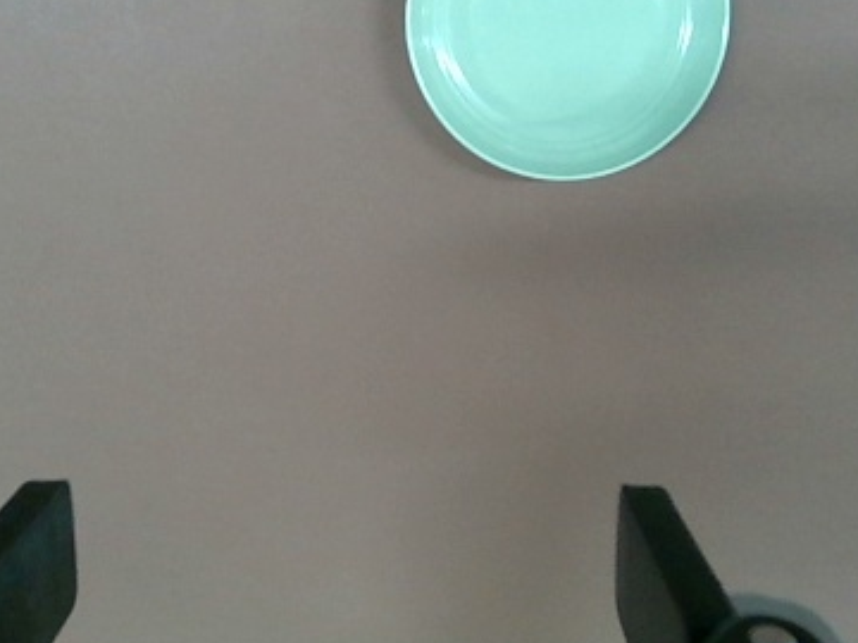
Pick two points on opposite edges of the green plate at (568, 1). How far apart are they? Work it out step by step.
Real size ~ 19.9 cm
Edges: (406, 16), (728, 16)
Size in pixels = 728 - 406 = 322 px
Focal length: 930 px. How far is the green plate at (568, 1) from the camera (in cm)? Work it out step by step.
Depth = focal length * real size / size in pixels = 930 * 19.9 / 322 = 57.5 cm
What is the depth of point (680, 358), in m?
0.634
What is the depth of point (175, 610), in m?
0.665
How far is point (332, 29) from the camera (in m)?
0.594
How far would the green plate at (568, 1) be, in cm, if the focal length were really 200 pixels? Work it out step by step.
Depth = focal length * real size / size in pixels = 200 * 19.9 / 322 = 12.4 cm
